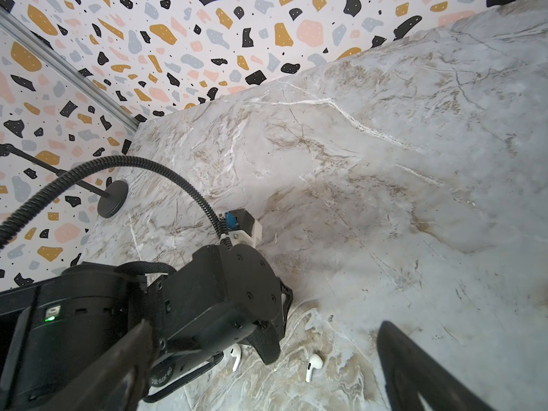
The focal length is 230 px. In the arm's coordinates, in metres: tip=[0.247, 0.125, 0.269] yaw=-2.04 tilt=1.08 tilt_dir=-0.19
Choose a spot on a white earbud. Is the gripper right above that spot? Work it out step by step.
White earbud: pixel (315, 363)
Going straight down, the gripper lands at: (353, 345)
Error right in the image: about -0.048 m
Error up in the image: about -0.018 m
Image right, in the arm's axes = (cos(yaw), sin(yaw)) = (cos(-2.04), sin(-2.04)) = (-0.452, -0.892)
Image up, in the arm's axes = (-sin(yaw), cos(yaw)) = (0.892, -0.452)
Move = error right * image right + error up * image up = -0.048 * (-0.452, -0.892) + (-0.018) * (0.892, -0.452) = (0.006, 0.051) m
Goal = tip + move = (0.247, 0.125) + (0.006, 0.051) = (0.253, 0.176) m
Distance to move = sqrt(0.006^2 + 0.051^2) = 0.051 m
Lined up (within 0.02 m)? 0.051 >= 0.02, so no
